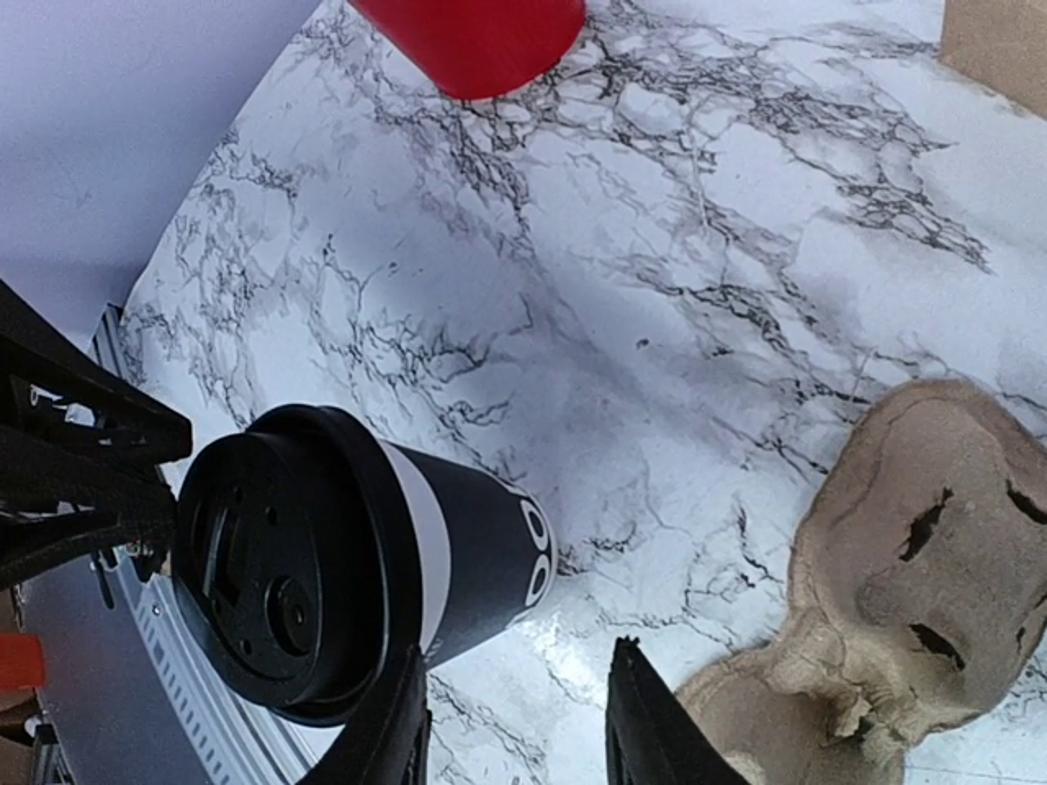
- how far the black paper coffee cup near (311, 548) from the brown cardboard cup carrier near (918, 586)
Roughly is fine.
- 0.15 m
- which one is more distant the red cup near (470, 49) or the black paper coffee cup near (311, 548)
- The red cup
